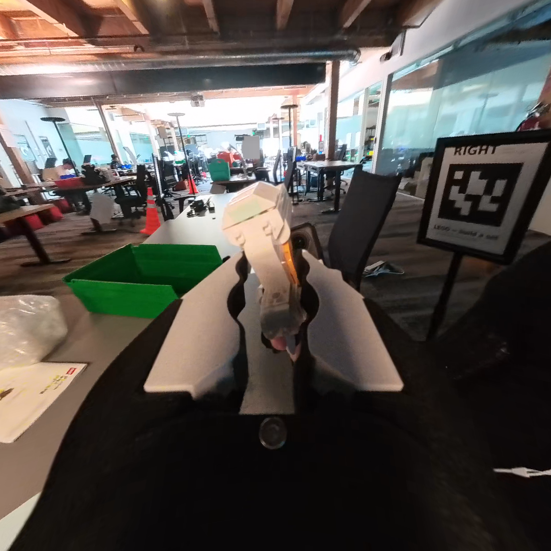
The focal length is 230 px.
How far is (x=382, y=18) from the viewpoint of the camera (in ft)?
15.310

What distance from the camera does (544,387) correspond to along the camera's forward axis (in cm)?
21.9

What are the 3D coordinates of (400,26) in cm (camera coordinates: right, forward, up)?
(229.5, 423.5, 455.5)

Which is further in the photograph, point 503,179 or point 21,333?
point 503,179

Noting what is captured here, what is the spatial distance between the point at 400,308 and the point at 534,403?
5.683 feet

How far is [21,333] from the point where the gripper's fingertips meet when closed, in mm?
513

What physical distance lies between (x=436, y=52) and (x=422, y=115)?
914 mm

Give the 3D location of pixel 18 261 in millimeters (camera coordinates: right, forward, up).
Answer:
(-3372, 3033, 186)

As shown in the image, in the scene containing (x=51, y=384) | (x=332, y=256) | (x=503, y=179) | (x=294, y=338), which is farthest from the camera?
(x=332, y=256)

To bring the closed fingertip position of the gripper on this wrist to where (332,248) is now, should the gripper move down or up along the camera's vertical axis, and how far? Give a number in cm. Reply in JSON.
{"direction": "up", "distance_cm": 12.2}

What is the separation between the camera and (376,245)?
2.881m

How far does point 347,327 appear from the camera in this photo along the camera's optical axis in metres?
0.082

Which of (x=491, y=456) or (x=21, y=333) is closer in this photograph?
(x=491, y=456)

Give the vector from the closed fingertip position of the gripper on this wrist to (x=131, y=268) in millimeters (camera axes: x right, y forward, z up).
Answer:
(-432, 538, 7)

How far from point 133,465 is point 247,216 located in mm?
99

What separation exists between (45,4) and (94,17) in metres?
1.013

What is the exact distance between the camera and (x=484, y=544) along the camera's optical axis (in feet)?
0.122

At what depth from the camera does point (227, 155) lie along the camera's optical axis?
16.006 ft

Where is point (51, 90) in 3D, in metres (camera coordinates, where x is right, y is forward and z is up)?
(-4.565, 4.706, 3.771)

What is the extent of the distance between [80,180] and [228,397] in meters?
4.872

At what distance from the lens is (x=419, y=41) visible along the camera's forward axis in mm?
4320

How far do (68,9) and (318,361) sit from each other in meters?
6.985

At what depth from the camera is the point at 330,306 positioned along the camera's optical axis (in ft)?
0.298

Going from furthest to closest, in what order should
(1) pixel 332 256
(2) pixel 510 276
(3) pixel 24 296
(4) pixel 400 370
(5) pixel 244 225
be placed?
(1) pixel 332 256, (3) pixel 24 296, (2) pixel 510 276, (5) pixel 244 225, (4) pixel 400 370

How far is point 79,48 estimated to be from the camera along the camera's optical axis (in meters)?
4.304

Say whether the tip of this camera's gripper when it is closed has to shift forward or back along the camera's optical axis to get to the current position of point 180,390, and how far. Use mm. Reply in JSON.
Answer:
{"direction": "back", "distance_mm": 90}
